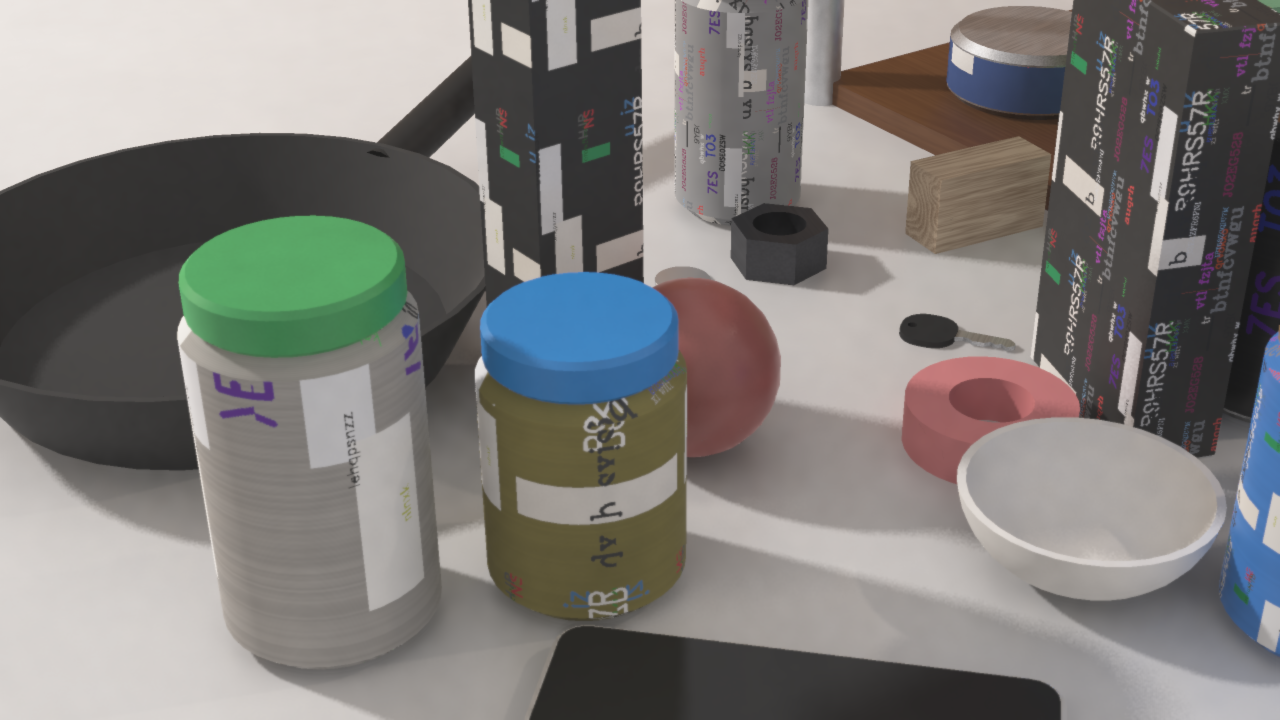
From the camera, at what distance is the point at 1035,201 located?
816mm

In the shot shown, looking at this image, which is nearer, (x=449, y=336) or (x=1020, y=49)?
(x=449, y=336)

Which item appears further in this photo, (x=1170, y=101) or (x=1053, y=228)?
(x=1053, y=228)

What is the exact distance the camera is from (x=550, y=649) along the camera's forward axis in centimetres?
55.2

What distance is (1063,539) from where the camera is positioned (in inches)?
23.79

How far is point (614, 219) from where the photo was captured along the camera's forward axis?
0.64 metres

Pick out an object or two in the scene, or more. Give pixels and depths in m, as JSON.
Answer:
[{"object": "jar", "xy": [311, 438], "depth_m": 0.505}, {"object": "block", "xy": [977, 194], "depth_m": 0.797}]

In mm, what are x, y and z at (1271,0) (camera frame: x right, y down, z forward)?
(281, -160, 775)

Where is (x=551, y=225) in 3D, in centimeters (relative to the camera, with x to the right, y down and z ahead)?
(-3.2, -4.8, 62.5)

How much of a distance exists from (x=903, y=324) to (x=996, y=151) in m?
0.12

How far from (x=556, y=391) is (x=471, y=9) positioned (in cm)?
16.0

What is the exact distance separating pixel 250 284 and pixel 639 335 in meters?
0.12

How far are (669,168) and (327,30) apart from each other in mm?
295

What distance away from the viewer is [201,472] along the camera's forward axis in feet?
1.75

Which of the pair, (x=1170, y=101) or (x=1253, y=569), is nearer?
(x=1253, y=569)

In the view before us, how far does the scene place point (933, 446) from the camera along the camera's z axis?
64.1 centimetres

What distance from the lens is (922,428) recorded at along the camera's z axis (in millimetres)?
643

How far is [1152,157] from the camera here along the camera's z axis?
0.60 metres
